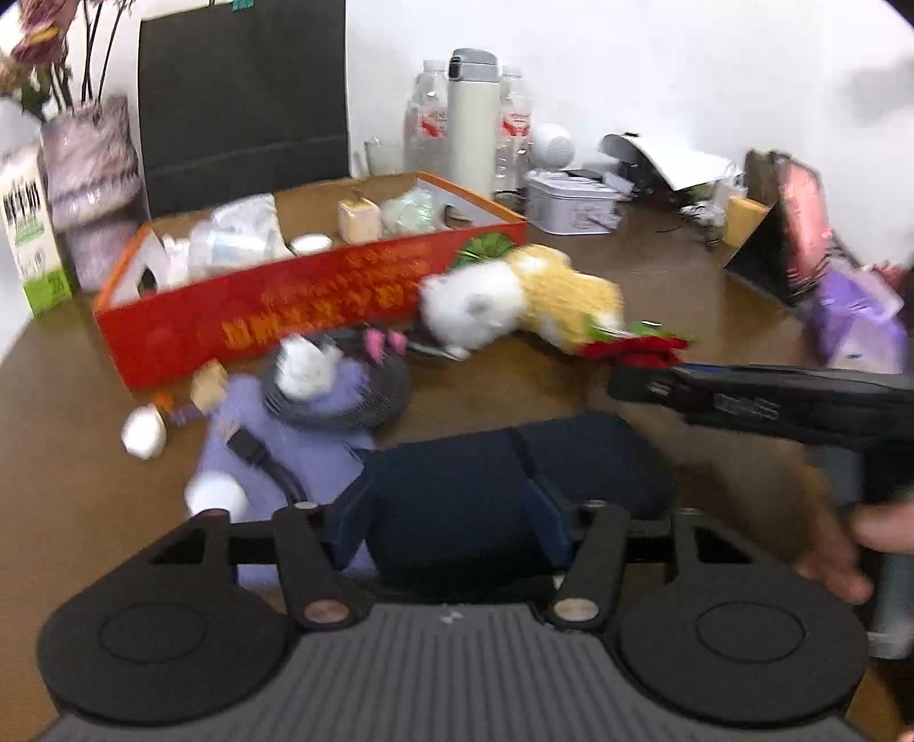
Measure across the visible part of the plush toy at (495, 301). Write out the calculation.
Physical size: about 13.3 cm
Opposite edges: (422, 304), (621, 296)
Size in pixels = sqrt((621 - 422)^2 + (304 - 296)^2) = 199 px
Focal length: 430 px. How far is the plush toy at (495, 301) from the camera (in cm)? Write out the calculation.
Distance = focal length * physical size / size in pixels = 430 * 13.3 / 199 = 28.7 cm
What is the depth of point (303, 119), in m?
0.395
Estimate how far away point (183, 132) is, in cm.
34.2
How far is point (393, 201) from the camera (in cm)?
42.0
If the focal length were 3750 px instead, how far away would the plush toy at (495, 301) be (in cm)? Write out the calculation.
Distance = focal length * physical size / size in pixels = 3750 * 13.3 / 199 = 250.6 cm
